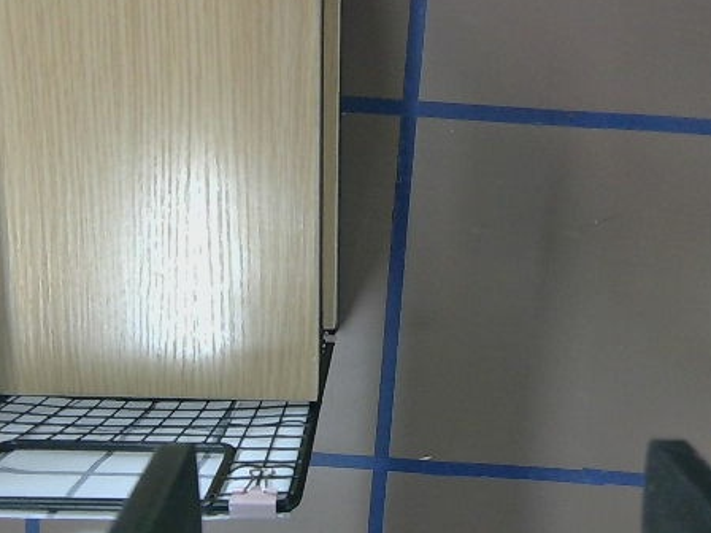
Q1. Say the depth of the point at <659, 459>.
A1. ~0.135 metres

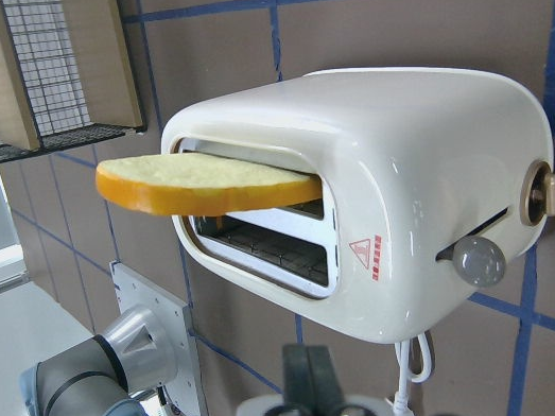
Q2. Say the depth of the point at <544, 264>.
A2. ~0.344 metres

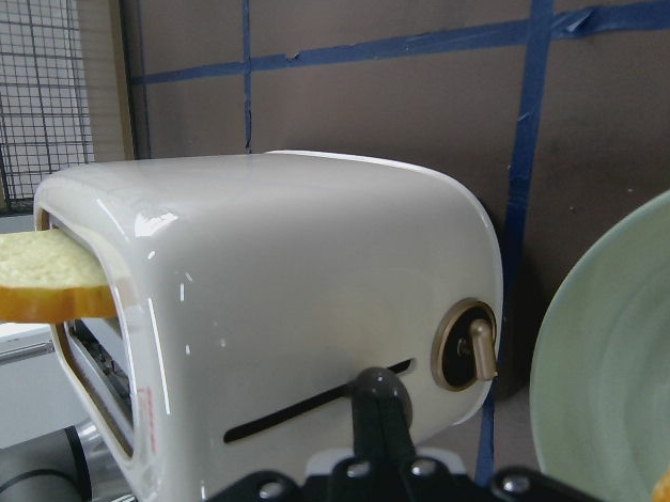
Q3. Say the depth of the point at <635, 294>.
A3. ~0.173 metres

